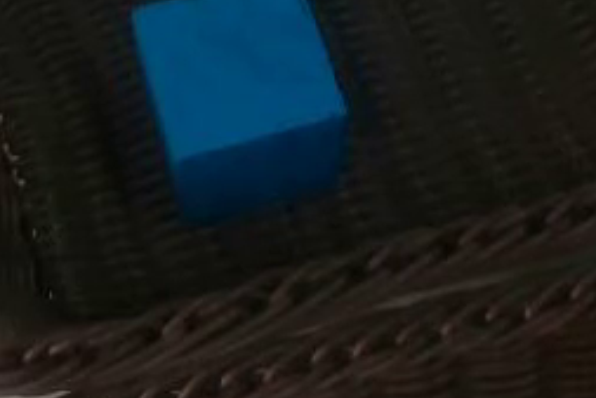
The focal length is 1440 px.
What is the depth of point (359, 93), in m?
0.454
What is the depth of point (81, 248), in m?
0.432
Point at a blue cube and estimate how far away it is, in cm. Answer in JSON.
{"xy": [241, 88], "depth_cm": 39.6}
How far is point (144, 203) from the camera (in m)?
0.438
